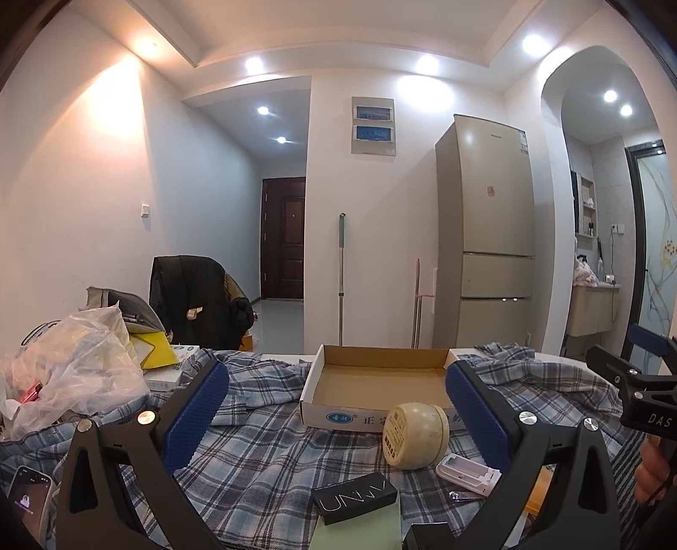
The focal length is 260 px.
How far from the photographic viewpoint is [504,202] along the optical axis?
1231 mm

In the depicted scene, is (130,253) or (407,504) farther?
(130,253)

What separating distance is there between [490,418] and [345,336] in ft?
5.972

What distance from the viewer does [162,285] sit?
1.249 meters

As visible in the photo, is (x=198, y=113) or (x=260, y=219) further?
(x=260, y=219)

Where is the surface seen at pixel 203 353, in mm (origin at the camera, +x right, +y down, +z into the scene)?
(-241, 137, 406)

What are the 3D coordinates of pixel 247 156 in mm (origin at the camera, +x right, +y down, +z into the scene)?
(-1421, -1864, 3630)

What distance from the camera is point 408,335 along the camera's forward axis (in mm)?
1816

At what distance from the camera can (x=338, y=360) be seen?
447mm

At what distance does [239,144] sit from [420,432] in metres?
3.975

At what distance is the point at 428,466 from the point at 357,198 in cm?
172.4

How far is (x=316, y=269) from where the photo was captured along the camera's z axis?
5.971 ft

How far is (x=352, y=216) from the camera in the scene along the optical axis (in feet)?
5.841

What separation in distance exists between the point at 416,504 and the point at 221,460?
8.01 inches

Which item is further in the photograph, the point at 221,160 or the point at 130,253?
the point at 221,160

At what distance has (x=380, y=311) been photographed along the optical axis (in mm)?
1814

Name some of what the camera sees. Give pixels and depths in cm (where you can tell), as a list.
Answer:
- cream round jar (417, 435): 19.6 cm
- white holder (468, 473): 17.7 cm
- fridge (487, 228): 125.8 cm
- black jacket (198, 300): 135.0 cm
- phone (30, 496)

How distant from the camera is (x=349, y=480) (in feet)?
0.587
